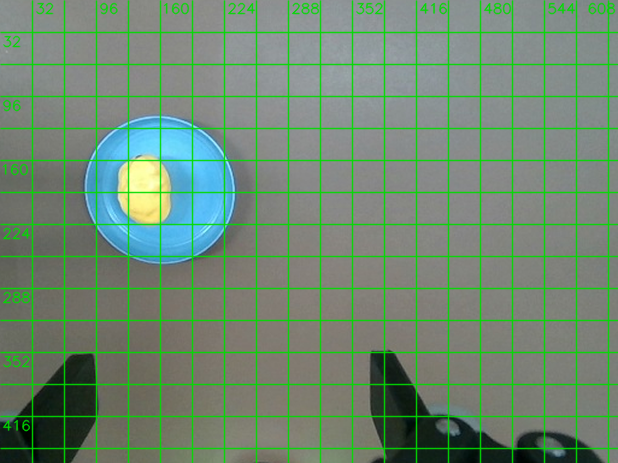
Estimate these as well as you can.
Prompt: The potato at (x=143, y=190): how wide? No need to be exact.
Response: 7 cm

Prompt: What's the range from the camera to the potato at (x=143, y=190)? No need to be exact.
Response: 58 cm

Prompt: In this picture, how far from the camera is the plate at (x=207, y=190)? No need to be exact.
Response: 63 cm

